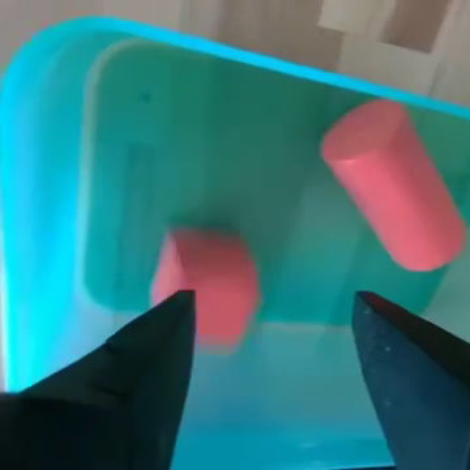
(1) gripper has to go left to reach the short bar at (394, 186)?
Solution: No
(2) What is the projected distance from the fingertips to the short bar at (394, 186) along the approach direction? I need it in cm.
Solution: 4.3 cm
